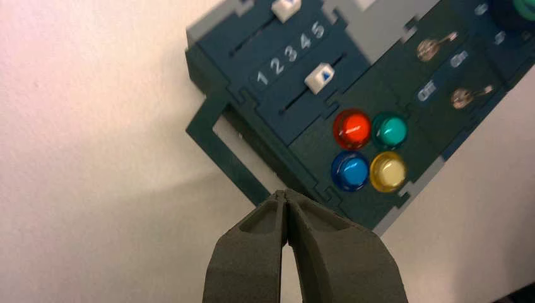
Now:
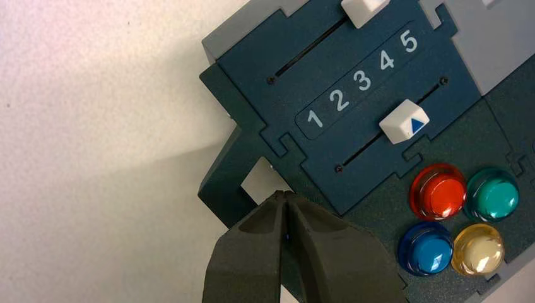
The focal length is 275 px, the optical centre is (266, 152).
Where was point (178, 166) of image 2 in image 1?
[165, 133]
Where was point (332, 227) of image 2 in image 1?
on the gripper
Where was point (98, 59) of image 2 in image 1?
[108, 52]
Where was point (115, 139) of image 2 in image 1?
[117, 111]
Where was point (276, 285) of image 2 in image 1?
on the gripper
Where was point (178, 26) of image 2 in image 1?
[167, 32]
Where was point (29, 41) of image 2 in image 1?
[58, 40]
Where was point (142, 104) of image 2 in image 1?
[139, 85]
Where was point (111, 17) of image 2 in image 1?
[120, 24]
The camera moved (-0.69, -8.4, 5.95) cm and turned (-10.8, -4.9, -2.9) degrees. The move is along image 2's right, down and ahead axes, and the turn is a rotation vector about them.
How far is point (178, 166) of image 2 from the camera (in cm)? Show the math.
Match in image 1: (165, 133)
Lens distortion: small
With the camera's turn undone = (165, 133) rotated by (10.8, 4.9, 2.9) degrees = (191, 76)
Disparity in y = 76 - 166 = -90 px
Pixels from centre = 76 - 152 = -76 px
Depth = (focal length · move down - pixels from centre · move ahead) / disparity = (275 · (-8.4) - (-76) · 5.95) / (-90) = (-2310 - (-452.2)) / (-90) = -1857.8 / (-90) = 20.6 cm
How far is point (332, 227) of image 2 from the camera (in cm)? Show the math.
Match in image 1: it moves with the camera, so can't triangulate
Depth by eye ≈ 9.1 cm
